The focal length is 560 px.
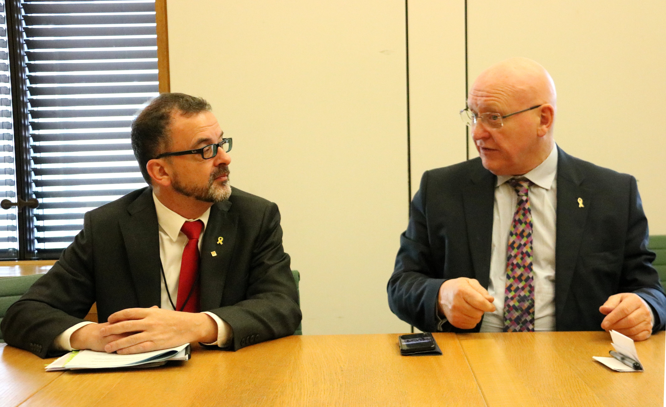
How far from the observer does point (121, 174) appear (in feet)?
11.3

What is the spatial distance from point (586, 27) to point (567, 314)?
1.86 m

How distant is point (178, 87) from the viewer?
3139 millimetres

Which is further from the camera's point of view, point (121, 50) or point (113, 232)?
point (121, 50)

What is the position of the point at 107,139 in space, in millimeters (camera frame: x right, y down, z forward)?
(-1381, -394, 3428)

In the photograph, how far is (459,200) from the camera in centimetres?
209

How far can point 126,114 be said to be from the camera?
3.43 metres

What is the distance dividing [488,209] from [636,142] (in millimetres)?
1599

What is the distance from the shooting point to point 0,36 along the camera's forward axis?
3.38 m

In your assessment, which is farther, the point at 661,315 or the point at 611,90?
the point at 611,90

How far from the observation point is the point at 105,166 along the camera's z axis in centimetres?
344

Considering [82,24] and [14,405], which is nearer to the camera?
[14,405]

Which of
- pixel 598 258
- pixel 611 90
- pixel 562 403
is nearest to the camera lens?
pixel 562 403

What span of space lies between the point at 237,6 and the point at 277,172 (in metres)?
0.94

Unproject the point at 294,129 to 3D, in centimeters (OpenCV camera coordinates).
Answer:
(-22, -41, 313)

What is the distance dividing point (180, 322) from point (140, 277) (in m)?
0.44

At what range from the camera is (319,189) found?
3150mm

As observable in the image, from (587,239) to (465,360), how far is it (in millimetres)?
822

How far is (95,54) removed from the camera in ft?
11.2

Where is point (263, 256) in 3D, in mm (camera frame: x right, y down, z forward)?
(-239, 182, 1916)

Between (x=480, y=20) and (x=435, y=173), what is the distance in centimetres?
132

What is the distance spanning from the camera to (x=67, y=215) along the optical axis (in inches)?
135

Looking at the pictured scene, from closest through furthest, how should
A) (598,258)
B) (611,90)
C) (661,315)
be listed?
(661,315) → (598,258) → (611,90)
